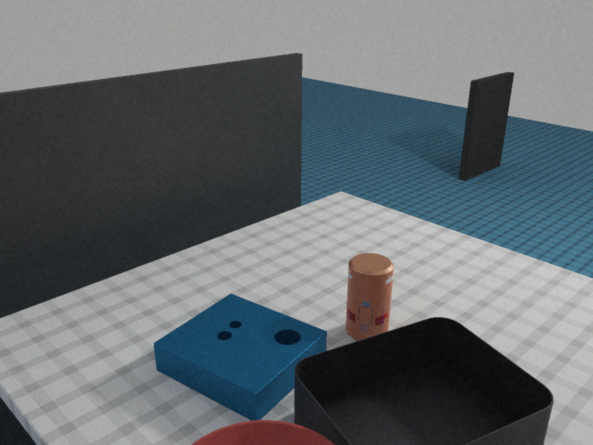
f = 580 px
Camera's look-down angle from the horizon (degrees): 24 deg
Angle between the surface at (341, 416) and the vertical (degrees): 90 deg
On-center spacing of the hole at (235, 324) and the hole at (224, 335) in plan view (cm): 3.0 cm
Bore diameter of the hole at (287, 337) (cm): 3.7 cm
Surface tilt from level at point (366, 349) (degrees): 90 deg
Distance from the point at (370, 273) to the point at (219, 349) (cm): 23.4 cm
